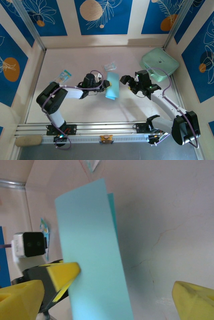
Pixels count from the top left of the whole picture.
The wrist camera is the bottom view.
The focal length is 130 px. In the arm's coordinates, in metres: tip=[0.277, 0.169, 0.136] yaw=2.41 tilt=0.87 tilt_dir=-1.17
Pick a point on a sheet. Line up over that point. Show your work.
Sheet: pixel (92, 259)
Spot straight below the gripper: (175, 256)
Offset right in the picture ~ -0.069 m
Offset up in the picture ~ -0.003 m
Picture right, in the arm's axes = (cos(yaw), sin(yaw)) = (cos(2.41), sin(2.41)) = (-0.744, 0.668)
Picture up, in the arm's axes = (-sin(yaw), cos(yaw)) = (-0.668, -0.744)
Move = offset right * picture right + offset up * picture up = -0.069 * (-0.744, 0.668) + (-0.003) * (-0.668, -0.744) = (0.053, -0.044) m
New position = tip + move = (0.277, 0.169) + (0.053, -0.044) = (0.330, 0.125) m
Length of the move = sqrt(0.053**2 + (-0.044)**2) = 0.069 m
Already lined up (within 0.02 m)? 0.069 >= 0.02, so no
